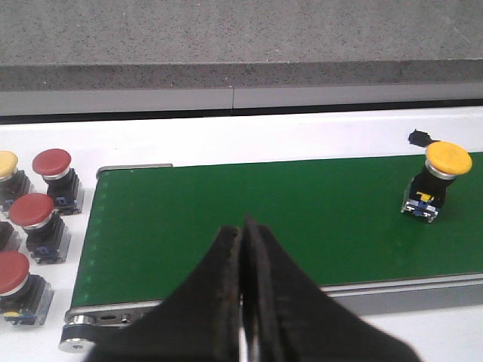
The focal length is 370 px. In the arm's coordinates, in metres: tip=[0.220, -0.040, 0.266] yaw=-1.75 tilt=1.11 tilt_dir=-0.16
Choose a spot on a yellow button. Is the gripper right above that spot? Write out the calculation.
Yellow button: pixel (448, 157)
Where the gripper would land: below the picture
Error right in the picture: about 0.191 m
Error up in the picture: about 0.188 m
Picture right, in the arm's axes = (cos(yaw), sin(yaw)) = (cos(-1.75), sin(-1.75)) = (-0.178, -0.984)
Picture up, in the arm's axes = (-sin(yaw), cos(yaw)) = (0.984, -0.178)
Move = error right * picture right + error up * picture up = 0.191 * (-0.178, -0.984) + 0.188 * (0.984, -0.178) = (0.151, -0.221) m
Target = tip + move = (0.220, -0.040) + (0.151, -0.221) = (0.371, -0.261) m
Distance to move = sqrt(0.151^2 + (-0.221)^2) = 0.268 m
Lined up (within 0.02 m)? 0.268 >= 0.02, so no
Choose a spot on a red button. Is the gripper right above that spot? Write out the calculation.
Red button: pixel (50, 162)
Where the gripper would land: below the picture
Error right in the picture: about -0.201 m
Error up in the picture: about 0.216 m
Picture right, in the arm's axes = (cos(yaw), sin(yaw)) = (cos(-1.75), sin(-1.75)) = (-0.178, -0.984)
Picture up, in the arm's axes = (-sin(yaw), cos(yaw)) = (0.984, -0.178)
Move = error right * picture right + error up * picture up = -0.201 * (-0.178, -0.984) + 0.216 * (0.984, -0.178) = (0.248, 0.159) m
Target = tip + move = (0.220, -0.040) + (0.248, 0.159) = (0.468, 0.119) m
Distance to move = sqrt(0.248^2 + 0.159^2) = 0.295 m
Lined up (within 0.02 m)? 0.295 >= 0.02, so no
